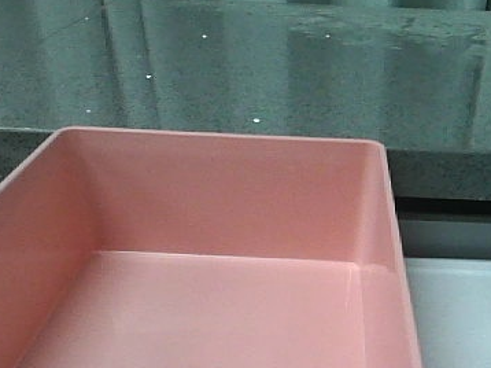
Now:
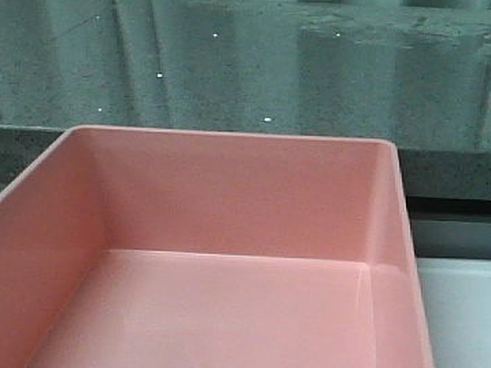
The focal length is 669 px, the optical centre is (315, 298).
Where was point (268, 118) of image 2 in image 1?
[256, 119]
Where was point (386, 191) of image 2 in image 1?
[375, 191]
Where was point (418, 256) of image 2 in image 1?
[408, 255]
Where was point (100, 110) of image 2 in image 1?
[89, 111]
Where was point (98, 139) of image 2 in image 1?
[86, 140]
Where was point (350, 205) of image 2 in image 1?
[339, 205]
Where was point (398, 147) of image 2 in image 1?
[387, 148]
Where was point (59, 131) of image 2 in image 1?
[47, 132]
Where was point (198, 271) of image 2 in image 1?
[188, 272]
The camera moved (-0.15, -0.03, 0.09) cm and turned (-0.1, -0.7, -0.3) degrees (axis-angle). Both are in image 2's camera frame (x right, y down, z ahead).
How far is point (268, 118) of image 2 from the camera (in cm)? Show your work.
In image 1: (256, 119)
Lens distortion: small
Without the rotation = (256, 119) rotated by (0.1, 0.7, 0.3) degrees = (265, 118)
Parallax in x = 265 - 268 = -3 px, too small to triangulate
Estimated depth ~ 54.9 cm
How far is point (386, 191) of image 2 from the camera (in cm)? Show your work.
In image 1: (375, 191)
Lens distortion: small
Without the rotation = (375, 191) rotated by (0.1, 0.7, 0.3) degrees = (384, 190)
Parallax in x = 384 - 386 = -2 px, too small to triangulate
Estimated depth ~ 46.6 cm
